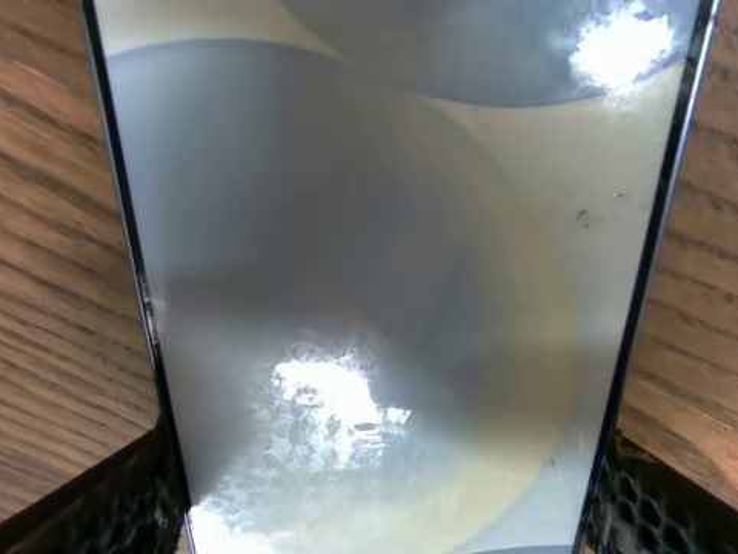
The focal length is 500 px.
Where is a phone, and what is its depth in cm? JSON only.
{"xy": [397, 160], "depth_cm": 6.7}
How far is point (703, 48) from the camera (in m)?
0.066
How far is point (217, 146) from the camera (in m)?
0.065
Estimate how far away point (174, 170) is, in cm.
6.6
